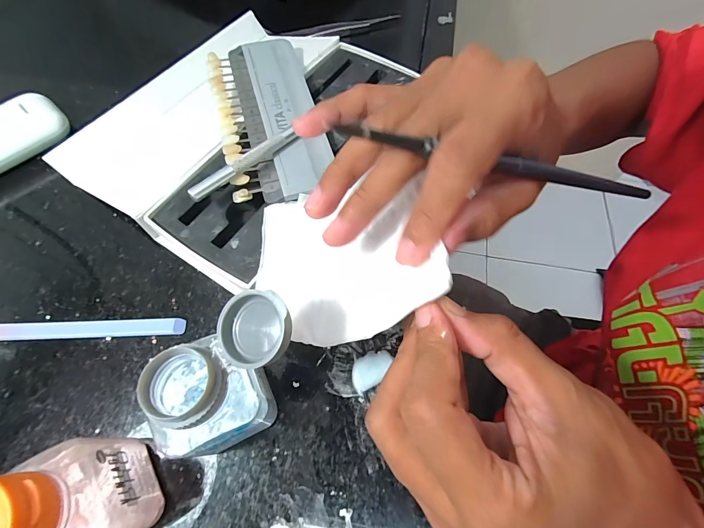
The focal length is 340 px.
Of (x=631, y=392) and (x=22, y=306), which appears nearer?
(x=22, y=306)

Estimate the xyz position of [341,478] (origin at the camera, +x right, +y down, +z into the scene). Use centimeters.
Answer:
(-0.5, 10.5, 16.8)

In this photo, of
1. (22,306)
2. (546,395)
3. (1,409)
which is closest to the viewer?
(546,395)

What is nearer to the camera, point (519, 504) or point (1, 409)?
point (519, 504)

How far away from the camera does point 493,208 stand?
148 millimetres

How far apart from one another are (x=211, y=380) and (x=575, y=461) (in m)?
0.130

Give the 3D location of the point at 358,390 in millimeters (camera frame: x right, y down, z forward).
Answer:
(4, 68, 186)

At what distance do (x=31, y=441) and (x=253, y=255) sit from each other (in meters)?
0.144

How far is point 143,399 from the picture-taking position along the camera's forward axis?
0.394ft

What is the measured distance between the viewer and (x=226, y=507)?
0.163 m

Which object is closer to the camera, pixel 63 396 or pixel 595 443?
pixel 595 443

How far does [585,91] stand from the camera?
23.0 cm

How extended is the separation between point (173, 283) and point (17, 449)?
0.107m

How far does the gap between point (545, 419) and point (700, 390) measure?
0.512 feet

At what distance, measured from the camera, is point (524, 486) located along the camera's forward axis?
0.350 feet

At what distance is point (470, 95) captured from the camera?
0.140 meters

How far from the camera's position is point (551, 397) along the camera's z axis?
12.8 centimetres

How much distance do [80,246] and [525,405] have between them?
0.270 m

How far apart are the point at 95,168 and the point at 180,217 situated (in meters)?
0.098

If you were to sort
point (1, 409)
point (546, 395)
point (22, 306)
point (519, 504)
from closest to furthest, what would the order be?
point (519, 504), point (546, 395), point (1, 409), point (22, 306)

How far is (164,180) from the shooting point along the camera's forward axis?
26.1cm

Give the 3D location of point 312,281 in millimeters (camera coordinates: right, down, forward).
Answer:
(-20, 9, 175)

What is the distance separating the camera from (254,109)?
0.790 ft
